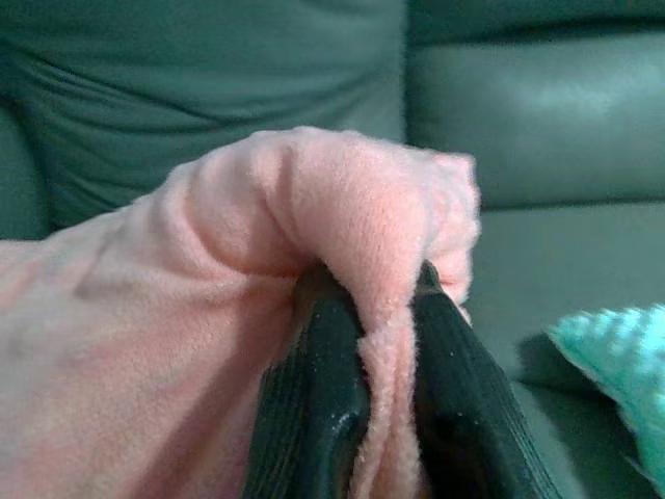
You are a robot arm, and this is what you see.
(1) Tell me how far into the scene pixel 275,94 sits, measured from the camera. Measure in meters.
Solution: 0.528m.
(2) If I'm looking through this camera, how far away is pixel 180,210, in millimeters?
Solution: 105mm.
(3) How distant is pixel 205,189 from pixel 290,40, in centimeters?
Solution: 45.9cm.
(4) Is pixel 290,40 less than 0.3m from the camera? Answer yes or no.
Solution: No.
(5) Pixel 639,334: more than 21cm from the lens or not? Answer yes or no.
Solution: Yes.
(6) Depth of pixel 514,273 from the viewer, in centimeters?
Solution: 54.2cm.
